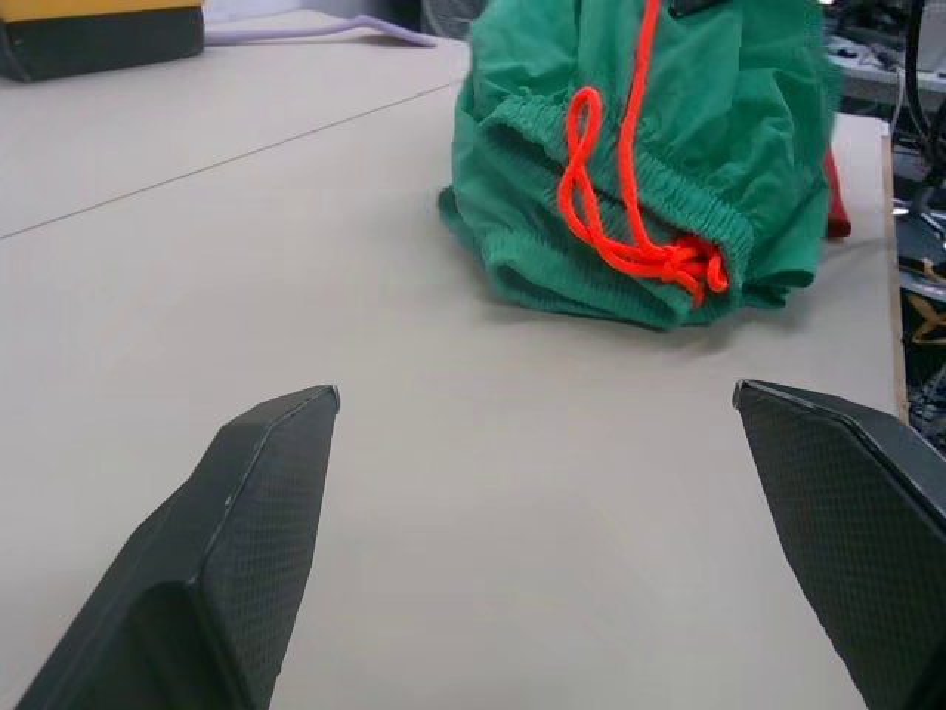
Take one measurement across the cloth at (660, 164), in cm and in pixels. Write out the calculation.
True size: about 16.1 cm
Opposite edges: (453, 164), (821, 164)
Size in pixels = 821 - 453 = 368 px
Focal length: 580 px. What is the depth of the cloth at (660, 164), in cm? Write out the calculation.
Depth = focal length * true size / size in pixels = 580 * 16.1 / 368 = 25.4 cm
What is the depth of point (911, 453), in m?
0.07
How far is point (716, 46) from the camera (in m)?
0.24
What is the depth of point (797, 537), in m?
0.08
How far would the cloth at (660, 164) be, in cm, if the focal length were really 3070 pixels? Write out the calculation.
Depth = focal length * true size / size in pixels = 3070 * 16.1 / 368 = 134.3 cm
